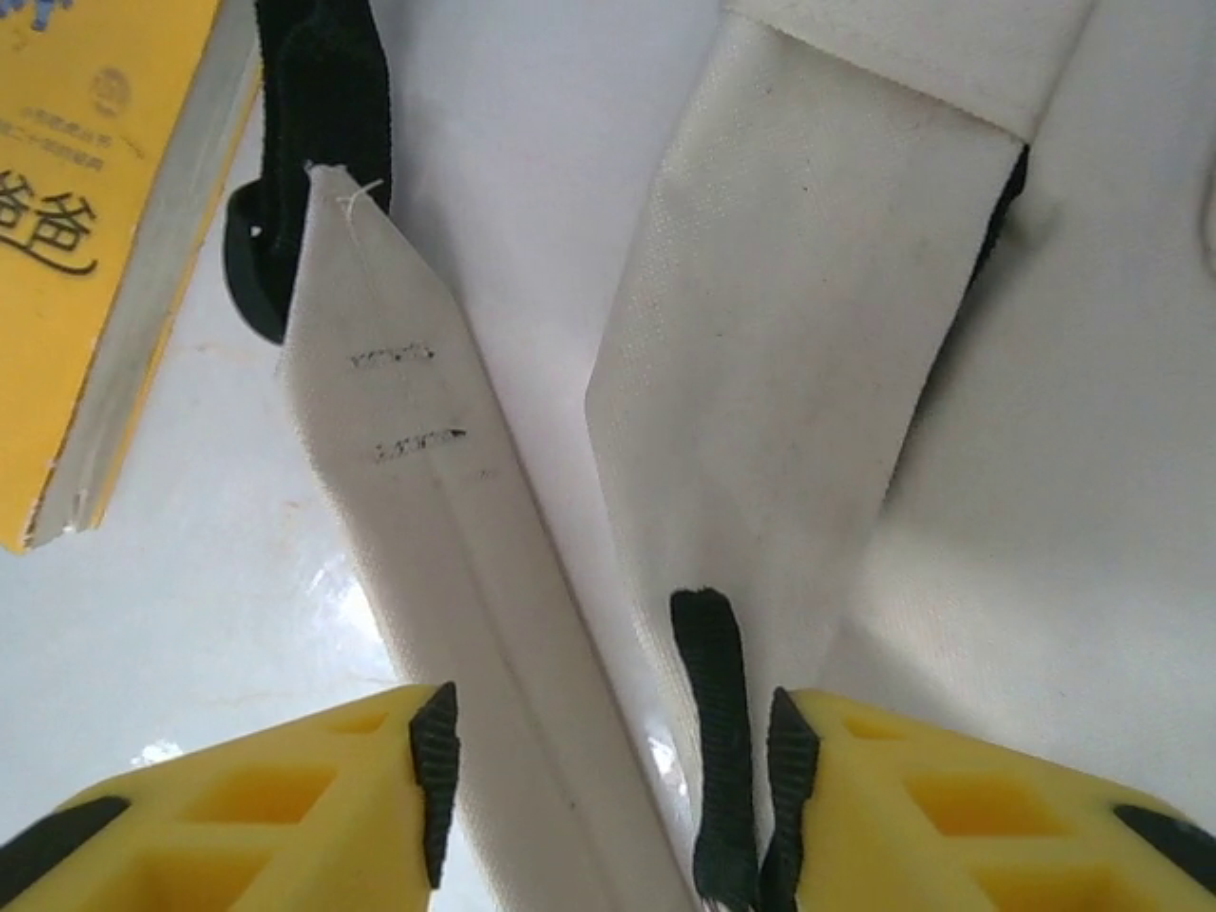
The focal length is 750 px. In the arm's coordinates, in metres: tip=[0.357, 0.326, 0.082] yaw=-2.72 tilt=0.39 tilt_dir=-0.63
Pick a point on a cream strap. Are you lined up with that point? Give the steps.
Cream strap: pixel (437, 550)
Where the gripper would land: (662, 607)
Gap right in the picture ~ -0.040 m
Gap up in the picture ~ 0.010 m
Picture right, in the arm's axes = (cos(yaw), sin(yaw)) = (cos(-2.72), sin(-2.72)) = (-0.912, -0.409)
Picture up, in the arm's axes = (-sin(yaw), cos(yaw)) = (0.409, -0.912)
Move = gap right * picture right + gap up * picture up = -0.040 * (-0.912, -0.409) + 0.010 * (0.409, -0.912) = (0.041, 0.007) m
Goal = tip + move = (0.357, 0.326) + (0.041, 0.007) = (0.398, 0.333) m
Distance to move = sqrt(0.041**2 + 0.007**2) = 0.042 m
Lined up (within 0.02 m)? 0.042 >= 0.02, so no
